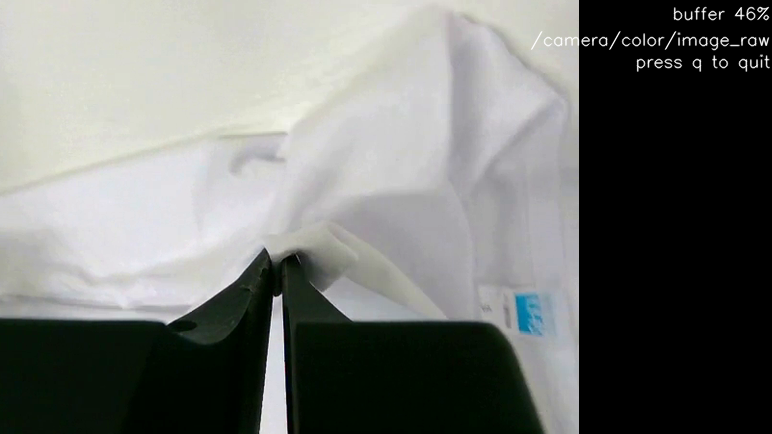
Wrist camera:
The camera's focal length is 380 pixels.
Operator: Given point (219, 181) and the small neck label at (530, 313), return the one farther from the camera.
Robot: Point (219, 181)
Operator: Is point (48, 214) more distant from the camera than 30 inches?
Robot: No
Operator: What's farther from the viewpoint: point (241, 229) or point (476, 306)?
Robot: Point (241, 229)
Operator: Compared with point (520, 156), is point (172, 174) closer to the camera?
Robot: No
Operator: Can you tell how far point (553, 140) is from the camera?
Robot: 6.2 inches
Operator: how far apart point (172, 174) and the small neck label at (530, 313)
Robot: 8.8 inches
